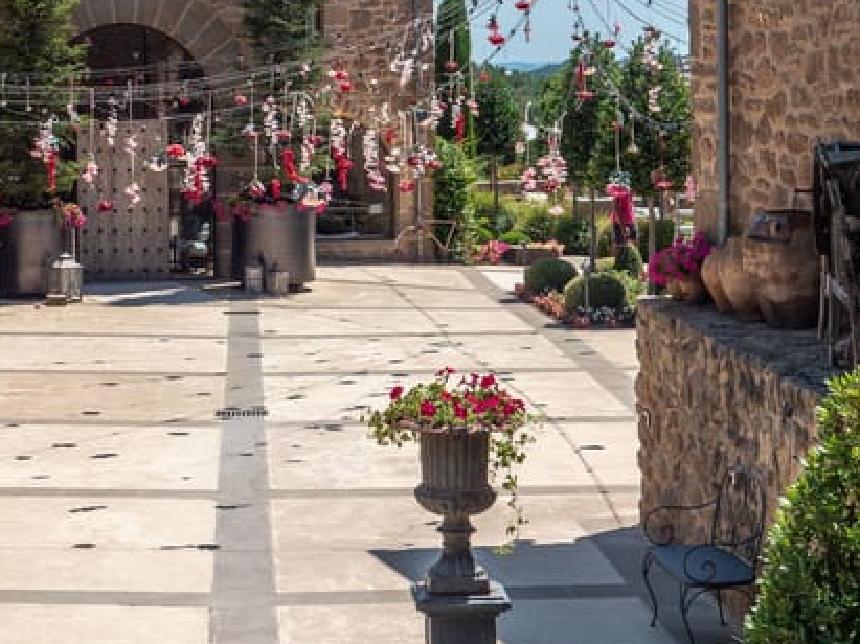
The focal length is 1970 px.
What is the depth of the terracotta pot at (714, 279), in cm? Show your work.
Edge pixels: (716, 245), (721, 313)
Actual size ≈ 38.9 cm
Size in the image = √((721 - 716)² + (313 - 245)²) = 68 px
Distance from the camera = focal length × actual size / size in the image = 1970 × 38.9 / 68 = 1127.0 cm
